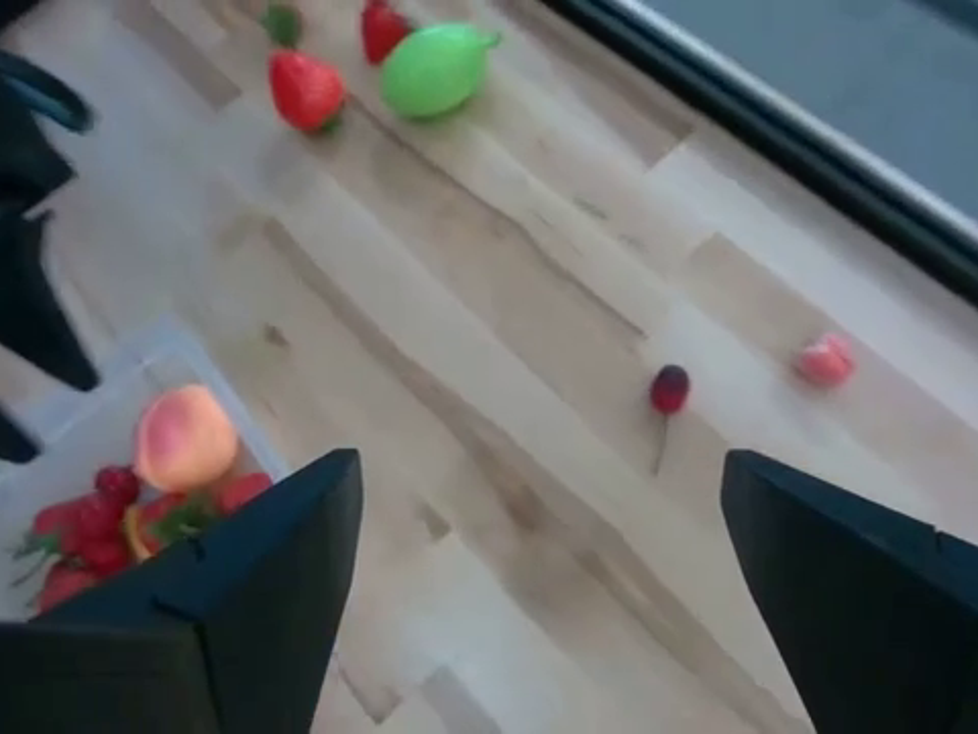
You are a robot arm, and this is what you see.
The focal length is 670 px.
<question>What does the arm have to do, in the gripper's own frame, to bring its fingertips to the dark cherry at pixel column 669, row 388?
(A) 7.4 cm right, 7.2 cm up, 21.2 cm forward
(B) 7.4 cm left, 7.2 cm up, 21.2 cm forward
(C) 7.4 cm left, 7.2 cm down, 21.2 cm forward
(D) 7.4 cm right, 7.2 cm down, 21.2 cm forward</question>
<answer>D</answer>
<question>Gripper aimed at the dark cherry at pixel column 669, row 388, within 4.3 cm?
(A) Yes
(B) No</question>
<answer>B</answer>
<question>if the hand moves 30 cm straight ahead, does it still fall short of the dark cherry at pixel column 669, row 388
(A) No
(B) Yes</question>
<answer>A</answer>
